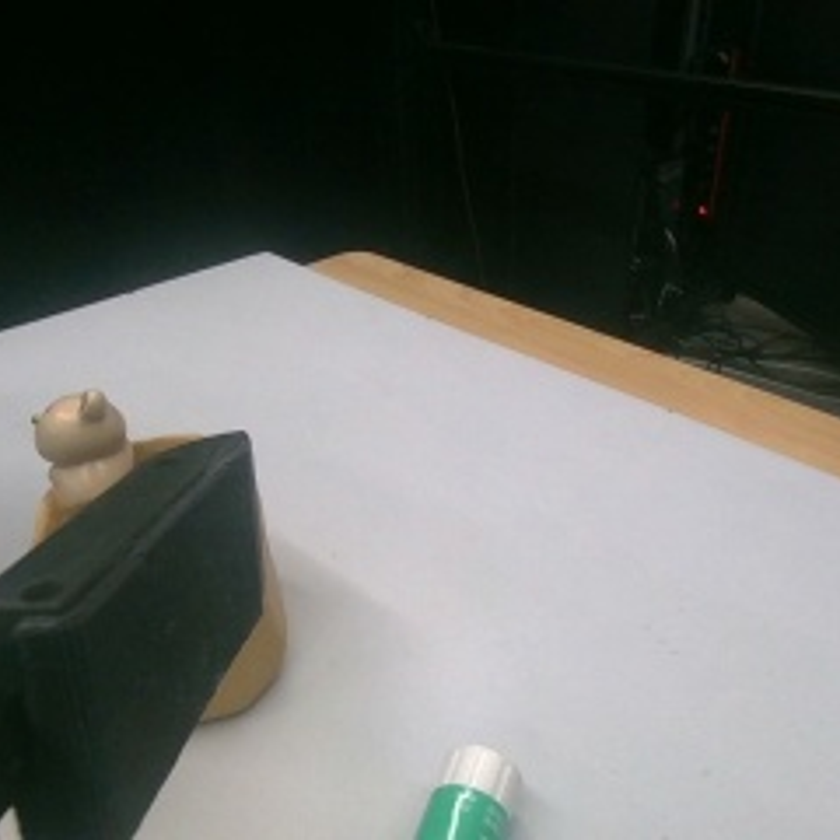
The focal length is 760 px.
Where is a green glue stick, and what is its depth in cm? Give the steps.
Position in the image: (474, 782)
Opposite edges: (440, 789), (507, 807)
Apparent span = sqrt((507 - 440)^2 + (807 - 789)^2) = 69 px
Actual span: about 2.0 cm
Distance = focal length * actual span / apparent span = 760 * 2.0 / 69 = 22.0 cm
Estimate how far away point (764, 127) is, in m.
1.867
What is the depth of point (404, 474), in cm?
39.3
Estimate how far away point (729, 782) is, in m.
0.251
